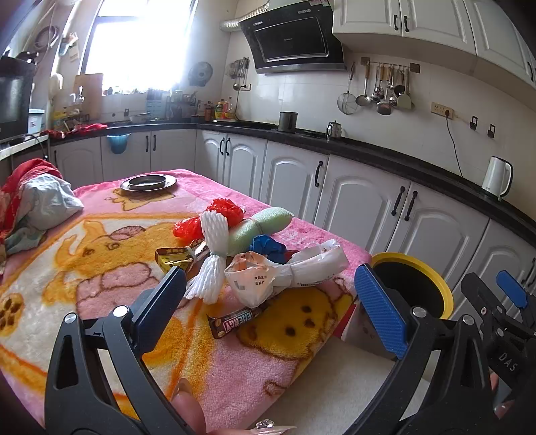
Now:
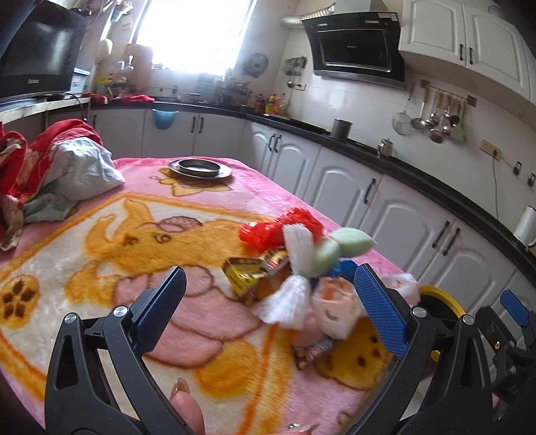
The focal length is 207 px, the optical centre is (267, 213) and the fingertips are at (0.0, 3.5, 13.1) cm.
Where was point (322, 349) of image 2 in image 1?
[239, 319]
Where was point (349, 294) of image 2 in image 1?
[261, 265]
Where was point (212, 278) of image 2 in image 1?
[150, 270]
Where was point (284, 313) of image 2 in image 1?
[198, 288]
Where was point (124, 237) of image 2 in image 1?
[83, 250]
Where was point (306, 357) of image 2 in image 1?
[223, 326]
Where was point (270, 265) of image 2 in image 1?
[194, 251]
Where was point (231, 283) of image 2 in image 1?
[163, 271]
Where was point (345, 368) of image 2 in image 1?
[271, 338]
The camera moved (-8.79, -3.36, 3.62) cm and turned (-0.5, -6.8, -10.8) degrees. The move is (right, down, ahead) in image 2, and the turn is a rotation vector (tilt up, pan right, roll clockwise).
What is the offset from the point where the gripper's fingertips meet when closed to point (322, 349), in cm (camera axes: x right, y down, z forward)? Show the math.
In image 1: (239, 319)
Lens distortion: too large to triangulate
Estimated depth: about 18.4 cm
Right of the camera: about 5.9 cm
Down from the camera: about 14.9 cm
From the fingertips = (right, down, depth) - fingertips = (5.9, 14.9, 18.4) - (0.0, 3.5, 13.1) = (5.9, 11.4, 5.3) cm
Is that point where the fingertips would close? no
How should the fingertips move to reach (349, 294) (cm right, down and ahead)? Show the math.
In image 1: (261, 265)
Lens distortion: too large to triangulate
Estimated depth: about 21.5 cm
Right of the camera: about 9.5 cm
Down from the camera: about 9.5 cm
From the fingertips = (right, down, depth) - fingertips = (9.5, 9.5, 21.5) - (0.0, 3.5, 13.1) = (9.5, 6.0, 8.4) cm
Is that point where the fingertips would close? no
